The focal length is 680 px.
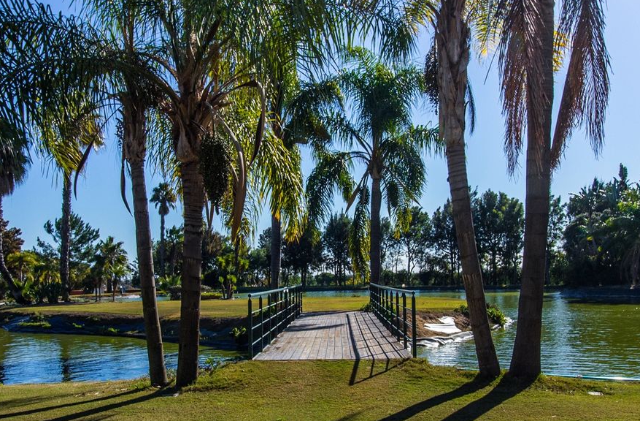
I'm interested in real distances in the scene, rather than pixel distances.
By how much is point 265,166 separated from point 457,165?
303cm

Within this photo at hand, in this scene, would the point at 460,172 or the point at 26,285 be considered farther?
the point at 26,285

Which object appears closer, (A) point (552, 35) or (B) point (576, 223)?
(A) point (552, 35)

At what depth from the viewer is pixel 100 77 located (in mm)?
8757

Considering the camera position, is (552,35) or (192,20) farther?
(552,35)

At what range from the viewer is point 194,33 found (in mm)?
9030

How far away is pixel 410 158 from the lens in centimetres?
2499

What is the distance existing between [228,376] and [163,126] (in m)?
4.19

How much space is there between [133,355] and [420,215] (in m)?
14.6

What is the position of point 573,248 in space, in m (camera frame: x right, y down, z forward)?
(27.61, 4.30, 74.15)

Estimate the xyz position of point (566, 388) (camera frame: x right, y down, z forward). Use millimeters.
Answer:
(3309, 2402, 8952)

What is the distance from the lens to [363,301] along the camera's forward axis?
30980mm

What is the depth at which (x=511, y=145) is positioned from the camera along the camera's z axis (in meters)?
10.1

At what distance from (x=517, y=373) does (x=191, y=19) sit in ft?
20.5

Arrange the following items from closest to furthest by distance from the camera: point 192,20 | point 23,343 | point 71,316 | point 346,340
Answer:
1. point 192,20
2. point 346,340
3. point 23,343
4. point 71,316

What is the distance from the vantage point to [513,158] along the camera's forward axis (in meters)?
10.2

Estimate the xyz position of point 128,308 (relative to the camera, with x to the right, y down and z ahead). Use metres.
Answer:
(-9.10, 4.70, 31.51)

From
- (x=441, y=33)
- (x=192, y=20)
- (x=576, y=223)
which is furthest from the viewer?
(x=576, y=223)

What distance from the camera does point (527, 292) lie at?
950 centimetres

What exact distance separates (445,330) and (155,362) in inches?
520

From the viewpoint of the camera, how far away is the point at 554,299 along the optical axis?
52.8 m

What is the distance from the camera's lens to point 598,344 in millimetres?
19204

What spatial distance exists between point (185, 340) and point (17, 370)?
31.7 ft
